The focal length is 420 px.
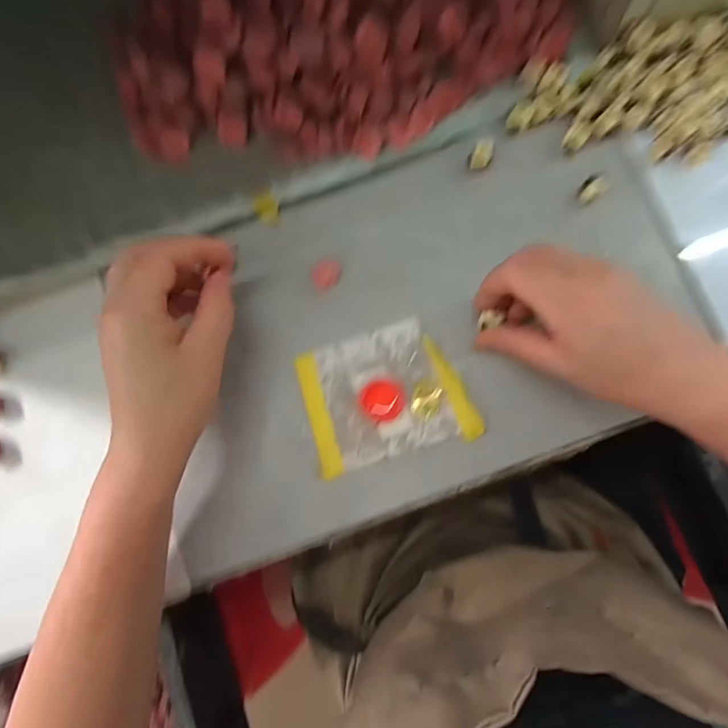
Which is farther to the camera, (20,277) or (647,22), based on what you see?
(20,277)

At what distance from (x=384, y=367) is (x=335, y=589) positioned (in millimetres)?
290

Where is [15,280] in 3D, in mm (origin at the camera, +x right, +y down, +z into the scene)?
(-255, -58, 328)

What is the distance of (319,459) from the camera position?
296 mm

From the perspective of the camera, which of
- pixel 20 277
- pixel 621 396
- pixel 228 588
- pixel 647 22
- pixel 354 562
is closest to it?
pixel 621 396

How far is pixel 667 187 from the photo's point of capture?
303 millimetres

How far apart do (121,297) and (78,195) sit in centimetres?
17.7

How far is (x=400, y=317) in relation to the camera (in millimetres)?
307

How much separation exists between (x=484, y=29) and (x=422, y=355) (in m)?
0.226

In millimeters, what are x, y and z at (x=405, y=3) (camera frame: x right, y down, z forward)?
(29, -238, 303)

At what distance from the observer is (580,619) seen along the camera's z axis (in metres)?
0.205

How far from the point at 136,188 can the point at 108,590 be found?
0.285 metres

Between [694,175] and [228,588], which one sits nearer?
[694,175]

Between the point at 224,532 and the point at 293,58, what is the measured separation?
330 millimetres

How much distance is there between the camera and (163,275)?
0.243 m

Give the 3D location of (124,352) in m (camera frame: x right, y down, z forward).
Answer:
(-0.126, -0.004, 0.229)

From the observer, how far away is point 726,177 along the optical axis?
30.2 cm

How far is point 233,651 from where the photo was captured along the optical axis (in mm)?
587

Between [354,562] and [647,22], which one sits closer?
[647,22]

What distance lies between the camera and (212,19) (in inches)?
12.01

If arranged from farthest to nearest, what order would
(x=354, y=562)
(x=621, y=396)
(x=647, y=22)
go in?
1. (x=354, y=562)
2. (x=647, y=22)
3. (x=621, y=396)

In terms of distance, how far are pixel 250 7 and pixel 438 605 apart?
436 millimetres

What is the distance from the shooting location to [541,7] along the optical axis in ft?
0.986
